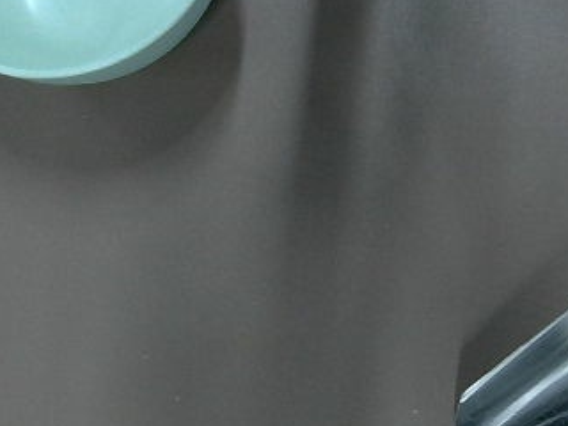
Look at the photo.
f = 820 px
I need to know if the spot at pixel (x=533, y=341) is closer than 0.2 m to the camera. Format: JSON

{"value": false}

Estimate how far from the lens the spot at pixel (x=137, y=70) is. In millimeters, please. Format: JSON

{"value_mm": 369}

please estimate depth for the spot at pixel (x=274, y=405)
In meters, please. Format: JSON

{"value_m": 0.336}

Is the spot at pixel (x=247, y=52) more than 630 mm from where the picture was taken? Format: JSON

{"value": false}

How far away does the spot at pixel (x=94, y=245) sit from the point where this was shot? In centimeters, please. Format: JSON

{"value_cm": 35.9}

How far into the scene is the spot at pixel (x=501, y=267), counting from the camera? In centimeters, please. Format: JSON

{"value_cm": 33.2}

